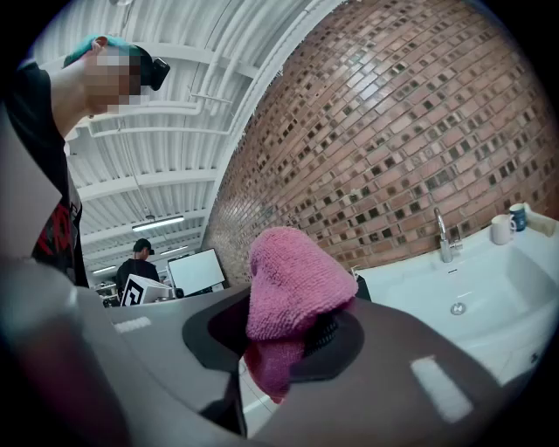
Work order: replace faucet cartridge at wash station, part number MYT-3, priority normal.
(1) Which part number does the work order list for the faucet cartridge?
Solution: The work order lists part number MYT-3.
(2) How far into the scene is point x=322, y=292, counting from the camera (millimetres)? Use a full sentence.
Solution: The distance from the camera to point x=322, y=292 is 63 millimetres.
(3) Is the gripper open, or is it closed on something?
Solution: The gripper is closed on something.
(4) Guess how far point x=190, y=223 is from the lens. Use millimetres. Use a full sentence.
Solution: The z-distance from the camera to point x=190, y=223 is 3944 millimetres.
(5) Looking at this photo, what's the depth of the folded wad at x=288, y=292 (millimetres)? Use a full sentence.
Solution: Seen from the camera, the folded wad at x=288, y=292 lies at a depth of 67 millimetres.
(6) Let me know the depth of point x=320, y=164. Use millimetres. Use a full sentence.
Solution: From the lens, point x=320, y=164 is about 797 millimetres away.
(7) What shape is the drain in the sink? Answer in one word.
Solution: Round
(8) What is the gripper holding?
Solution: The gripper is holding a pink cloth.
